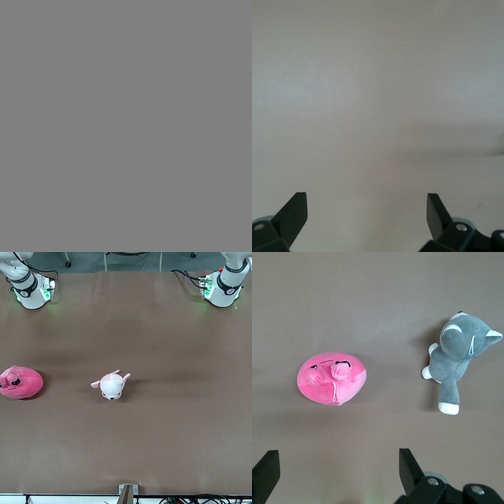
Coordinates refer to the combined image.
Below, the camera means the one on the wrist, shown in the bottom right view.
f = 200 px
You point straight at the pink toy at pixel (331, 384) after moving 0.037 meters to the left and 0.008 meters up.
The pink toy at pixel (331, 384) lies ahead of the gripper tips, along the gripper axis, by 0.336 meters.
